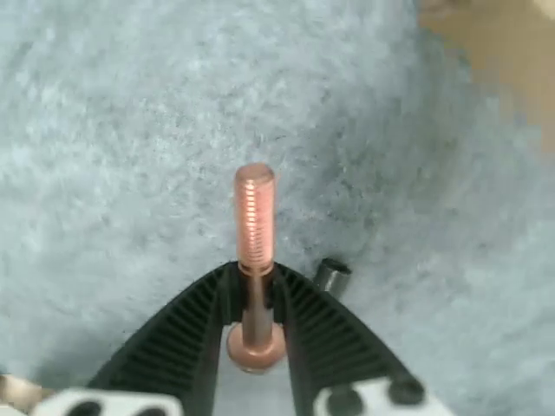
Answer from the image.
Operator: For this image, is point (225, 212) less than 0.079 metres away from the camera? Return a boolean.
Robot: false
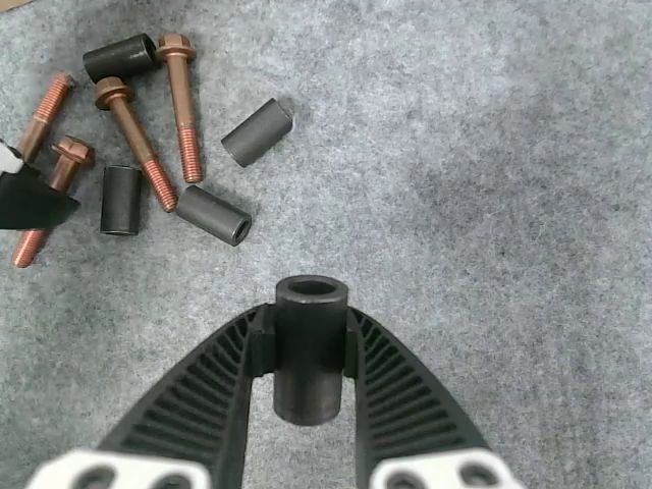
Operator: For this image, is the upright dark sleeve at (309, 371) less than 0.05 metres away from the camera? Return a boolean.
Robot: false
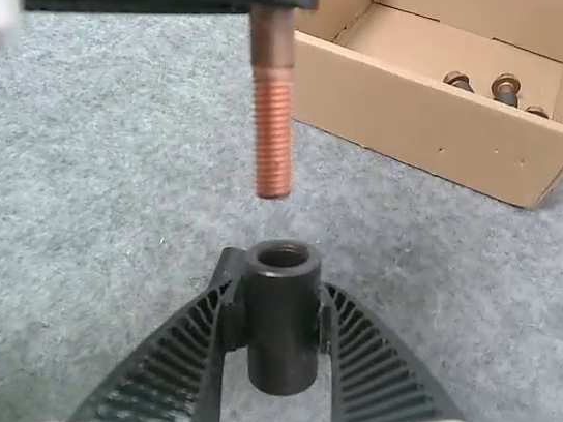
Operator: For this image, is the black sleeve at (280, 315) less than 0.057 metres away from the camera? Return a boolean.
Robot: false
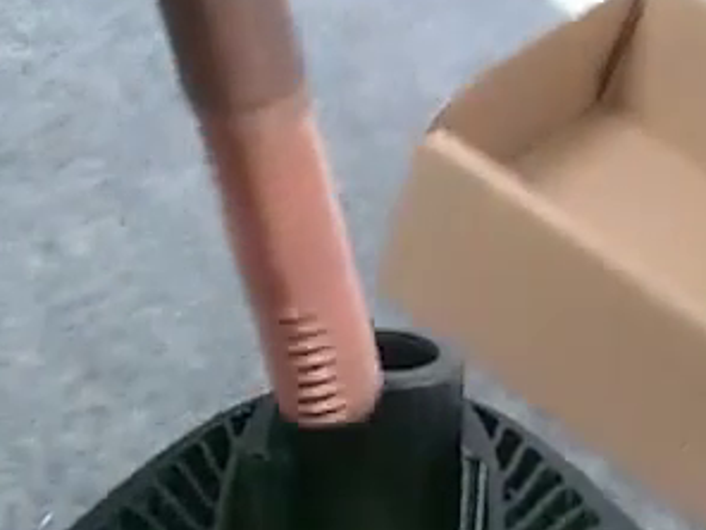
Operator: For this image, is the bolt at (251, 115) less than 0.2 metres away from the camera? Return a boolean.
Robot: true
